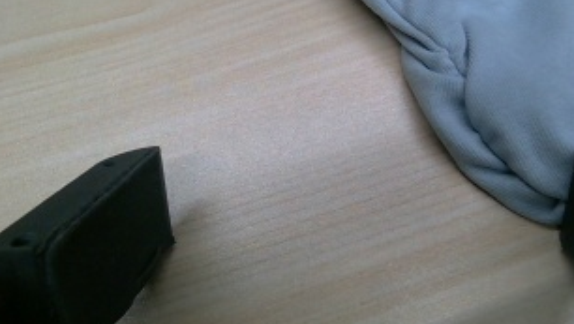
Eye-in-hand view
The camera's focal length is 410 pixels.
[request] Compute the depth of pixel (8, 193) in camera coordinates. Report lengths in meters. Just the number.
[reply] 0.109
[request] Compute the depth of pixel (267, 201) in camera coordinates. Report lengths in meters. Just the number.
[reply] 0.101
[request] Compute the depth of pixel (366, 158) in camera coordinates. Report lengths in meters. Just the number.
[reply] 0.103
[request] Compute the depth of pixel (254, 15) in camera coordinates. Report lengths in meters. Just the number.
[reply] 0.126
